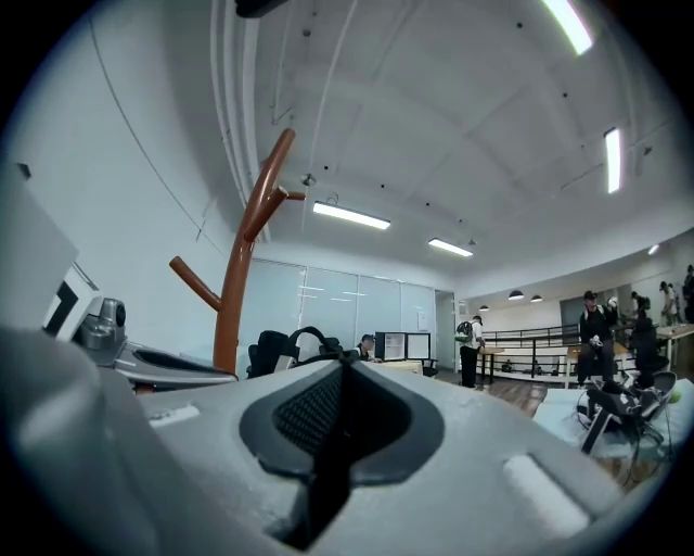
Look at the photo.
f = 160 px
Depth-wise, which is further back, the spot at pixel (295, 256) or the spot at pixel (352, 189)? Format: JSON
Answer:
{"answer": "spot at pixel (295, 256)"}
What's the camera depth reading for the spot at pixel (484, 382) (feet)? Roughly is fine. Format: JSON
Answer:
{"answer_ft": 9}
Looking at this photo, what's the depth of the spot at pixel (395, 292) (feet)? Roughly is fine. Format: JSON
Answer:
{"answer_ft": 12}
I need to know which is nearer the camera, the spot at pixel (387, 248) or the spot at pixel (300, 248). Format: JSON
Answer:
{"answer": "spot at pixel (300, 248)"}
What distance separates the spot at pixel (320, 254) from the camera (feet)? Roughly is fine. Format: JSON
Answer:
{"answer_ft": 11}
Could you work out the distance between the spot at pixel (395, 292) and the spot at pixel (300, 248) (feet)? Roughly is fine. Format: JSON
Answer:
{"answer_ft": 8}
